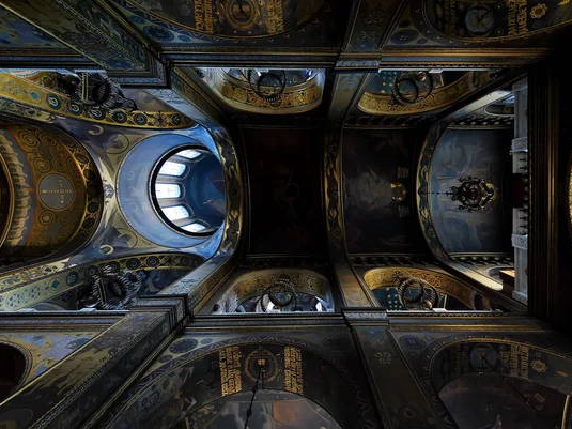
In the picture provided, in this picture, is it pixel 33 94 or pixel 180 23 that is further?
pixel 33 94

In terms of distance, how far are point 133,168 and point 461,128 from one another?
11.4 metres

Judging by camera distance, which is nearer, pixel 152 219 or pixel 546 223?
pixel 546 223

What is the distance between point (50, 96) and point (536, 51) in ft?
36.2

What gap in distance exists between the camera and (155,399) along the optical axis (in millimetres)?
4188

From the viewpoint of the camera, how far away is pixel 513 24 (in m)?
4.92

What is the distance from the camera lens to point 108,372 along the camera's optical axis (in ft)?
12.2

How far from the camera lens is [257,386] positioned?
15.8ft

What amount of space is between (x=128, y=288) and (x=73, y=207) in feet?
11.9

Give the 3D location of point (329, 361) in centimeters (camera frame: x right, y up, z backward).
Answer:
(68, -227, -463)

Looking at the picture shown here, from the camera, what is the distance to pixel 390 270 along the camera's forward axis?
9082 millimetres

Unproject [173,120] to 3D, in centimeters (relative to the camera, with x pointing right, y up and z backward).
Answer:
(-364, 304, -963)

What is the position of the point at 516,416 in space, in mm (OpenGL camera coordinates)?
(4401, -3855, -5714)

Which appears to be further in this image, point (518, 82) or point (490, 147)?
point (490, 147)

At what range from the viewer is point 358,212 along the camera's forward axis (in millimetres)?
10524

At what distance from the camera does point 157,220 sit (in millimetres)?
11415

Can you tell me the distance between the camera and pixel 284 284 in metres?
6.99

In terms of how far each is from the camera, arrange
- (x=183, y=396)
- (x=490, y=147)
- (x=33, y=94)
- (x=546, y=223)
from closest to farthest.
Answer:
(x=183, y=396), (x=546, y=223), (x=33, y=94), (x=490, y=147)

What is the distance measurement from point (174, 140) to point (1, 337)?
7.57 m

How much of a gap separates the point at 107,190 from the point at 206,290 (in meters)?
6.05

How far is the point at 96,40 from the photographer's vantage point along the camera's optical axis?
13.7ft

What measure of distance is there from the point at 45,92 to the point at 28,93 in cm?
41

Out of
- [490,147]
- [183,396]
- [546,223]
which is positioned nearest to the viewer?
[183,396]
